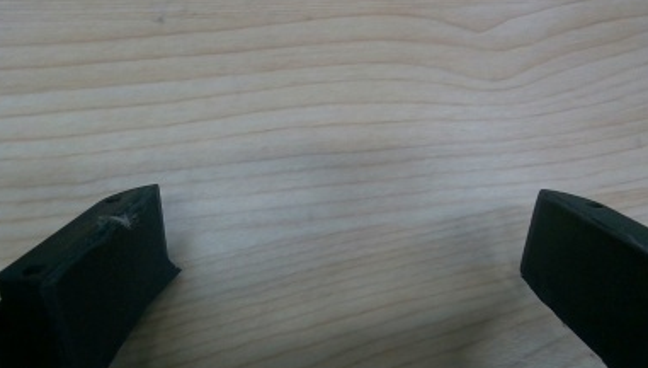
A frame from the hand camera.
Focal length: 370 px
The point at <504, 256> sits 4.4 inches from the camera.
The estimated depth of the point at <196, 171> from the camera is 4.6 inches.
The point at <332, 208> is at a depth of 4.5 inches.
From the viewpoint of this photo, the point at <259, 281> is 4.0 inches away.
